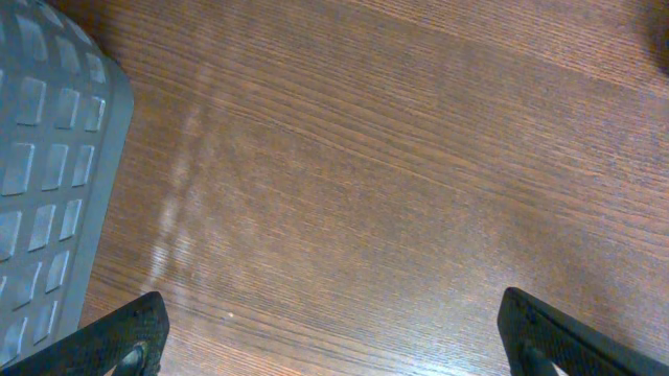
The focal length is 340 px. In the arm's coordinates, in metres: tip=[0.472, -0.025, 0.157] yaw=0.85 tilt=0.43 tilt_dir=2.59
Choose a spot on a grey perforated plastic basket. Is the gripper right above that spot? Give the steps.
Grey perforated plastic basket: at (66, 94)
Where the gripper would land: (349, 225)
Gap right in the image ≈ -0.153 m
Gap up in the image ≈ 0.081 m
Image right, in the arm's axes = (cos(yaw), sin(yaw)) = (cos(0.85), sin(0.85)) = (0.660, 0.751)
Image up, in the arm's axes = (-sin(yaw), cos(yaw)) = (-0.751, 0.660)
Move = gap right * image right + gap up * image up = -0.153 * (0.660, 0.751) + 0.081 * (-0.751, 0.660) = (-0.162, -0.061) m
Target = tip + move = (0.472, -0.025) + (-0.162, -0.061) = (0.310, -0.086) m
Length of the move = sqrt((-0.162)^2 + (-0.061)^2) = 0.173 m
Lined up (within 0.02 m)? 0.173 >= 0.02, so no
